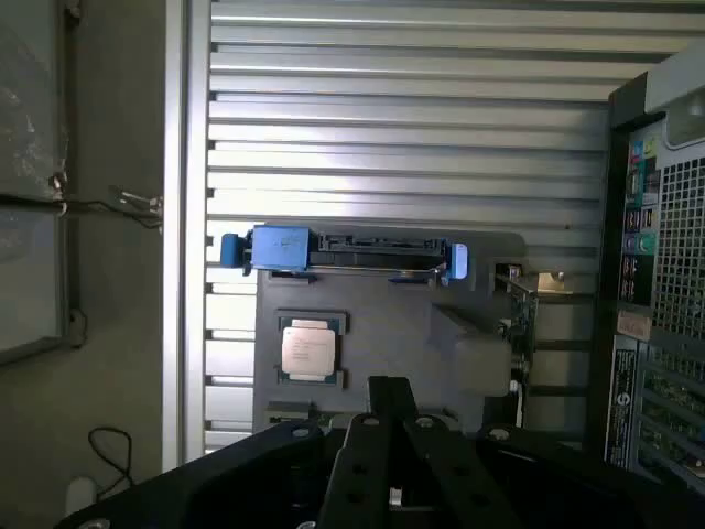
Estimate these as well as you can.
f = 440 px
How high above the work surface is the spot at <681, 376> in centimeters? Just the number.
6.6
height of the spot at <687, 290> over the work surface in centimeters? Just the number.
8.9
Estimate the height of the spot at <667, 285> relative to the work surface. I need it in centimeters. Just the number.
7.3
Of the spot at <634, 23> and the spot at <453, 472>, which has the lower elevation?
spot at <634, 23>
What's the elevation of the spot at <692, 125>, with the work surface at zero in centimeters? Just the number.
8.5
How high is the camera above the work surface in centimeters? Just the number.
36.5
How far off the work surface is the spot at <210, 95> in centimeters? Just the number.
0.0
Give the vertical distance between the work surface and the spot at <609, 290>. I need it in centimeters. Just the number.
2.0
